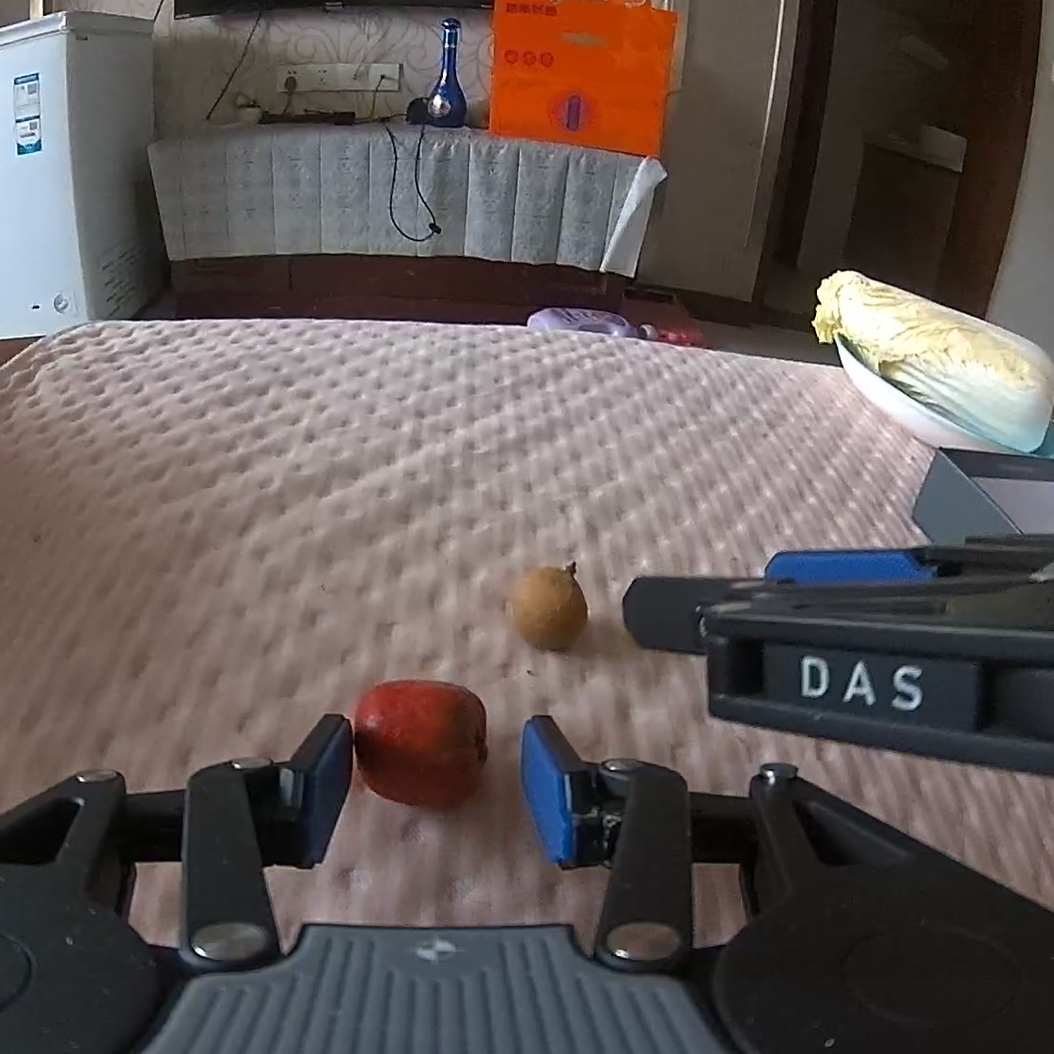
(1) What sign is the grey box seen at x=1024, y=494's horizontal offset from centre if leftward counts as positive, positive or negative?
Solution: negative
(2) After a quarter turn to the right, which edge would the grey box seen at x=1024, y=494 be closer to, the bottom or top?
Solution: bottom
